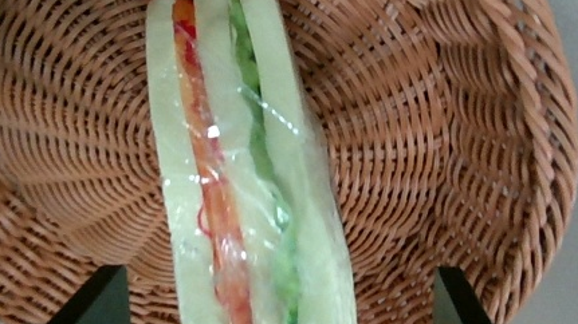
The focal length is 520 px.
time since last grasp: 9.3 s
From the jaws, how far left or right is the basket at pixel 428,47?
5.5 cm to the right

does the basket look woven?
yes, it has a woven wicker look.

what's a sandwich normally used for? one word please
eating

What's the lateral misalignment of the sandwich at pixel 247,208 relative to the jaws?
1.1 cm to the left

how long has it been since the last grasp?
9.3 seconds

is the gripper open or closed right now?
it's open, with its two dark fingers spread wide apart.

